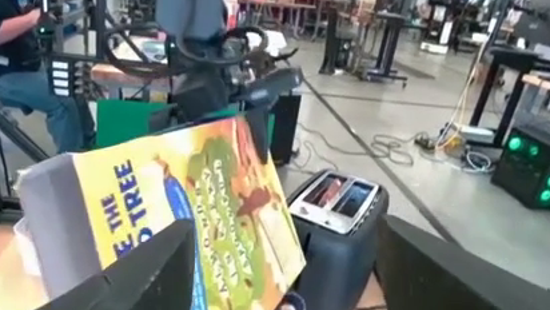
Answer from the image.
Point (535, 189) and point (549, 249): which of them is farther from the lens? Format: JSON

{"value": "point (535, 189)"}

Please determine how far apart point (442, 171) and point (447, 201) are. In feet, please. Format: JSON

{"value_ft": 1.9}

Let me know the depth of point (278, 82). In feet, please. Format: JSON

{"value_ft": 1.5}

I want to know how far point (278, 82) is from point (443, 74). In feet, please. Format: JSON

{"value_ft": 20.8}

